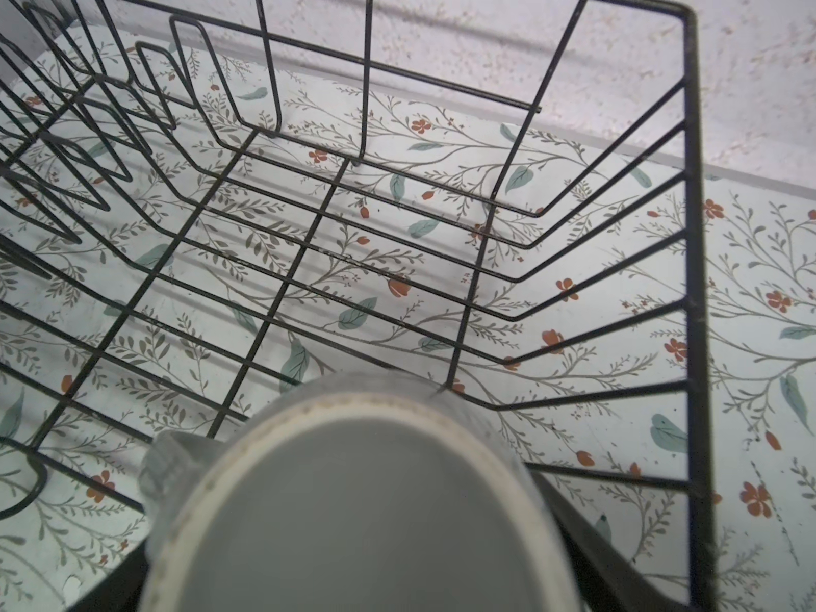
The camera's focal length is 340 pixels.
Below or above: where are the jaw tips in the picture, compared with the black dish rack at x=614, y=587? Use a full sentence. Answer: The jaw tips appear above the black dish rack at x=614, y=587 in the picture.
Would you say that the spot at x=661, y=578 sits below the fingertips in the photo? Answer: Yes.
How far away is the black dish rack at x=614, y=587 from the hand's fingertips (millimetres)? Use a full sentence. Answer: The gap from the gripper tips to the black dish rack at x=614, y=587 is around 56 mm.
